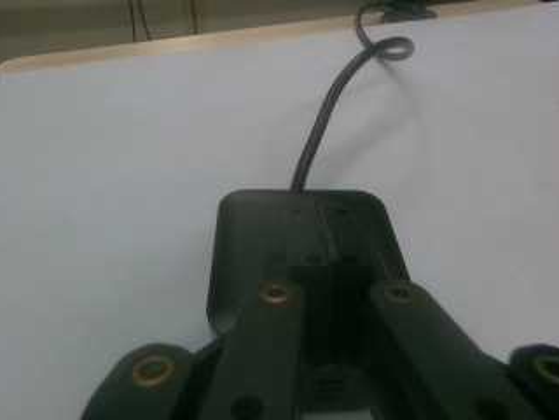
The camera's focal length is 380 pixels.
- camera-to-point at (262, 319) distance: 6.7 centimetres
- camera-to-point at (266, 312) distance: 6.8 centimetres
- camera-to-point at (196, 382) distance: 6.0 centimetres
